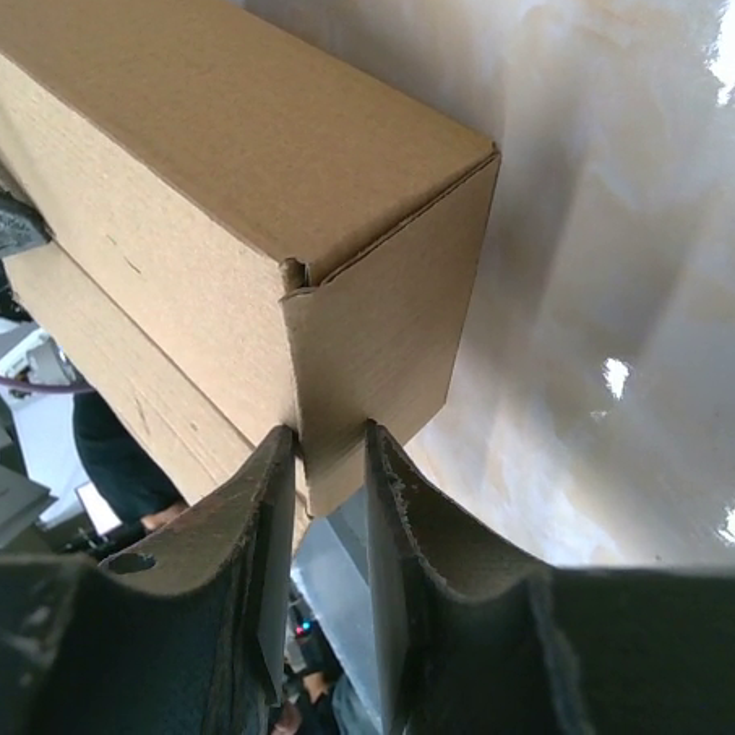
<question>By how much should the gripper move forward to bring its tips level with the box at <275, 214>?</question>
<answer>0.6 cm.</answer>
